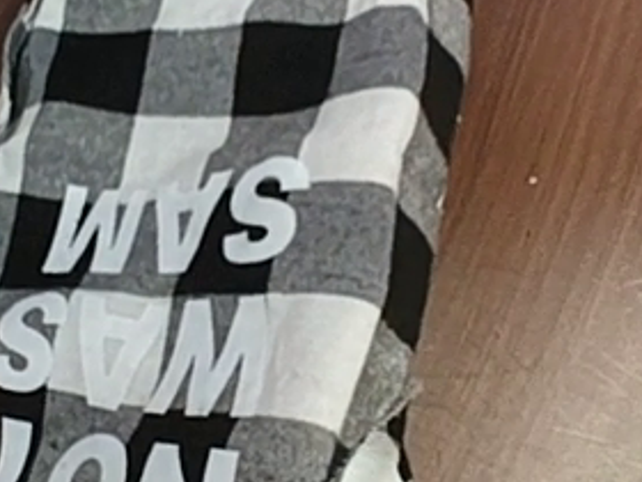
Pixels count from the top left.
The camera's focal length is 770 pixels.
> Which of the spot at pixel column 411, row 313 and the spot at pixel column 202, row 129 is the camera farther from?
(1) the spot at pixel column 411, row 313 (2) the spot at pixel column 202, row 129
(2)
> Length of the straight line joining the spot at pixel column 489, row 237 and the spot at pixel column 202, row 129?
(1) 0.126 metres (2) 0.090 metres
(1)
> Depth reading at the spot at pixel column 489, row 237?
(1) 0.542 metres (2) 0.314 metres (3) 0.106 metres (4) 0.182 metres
(2)
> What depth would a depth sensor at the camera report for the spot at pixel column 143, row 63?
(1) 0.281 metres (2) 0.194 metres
(1)
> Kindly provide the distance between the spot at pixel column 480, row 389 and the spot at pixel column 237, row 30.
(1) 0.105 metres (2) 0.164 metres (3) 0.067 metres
(2)
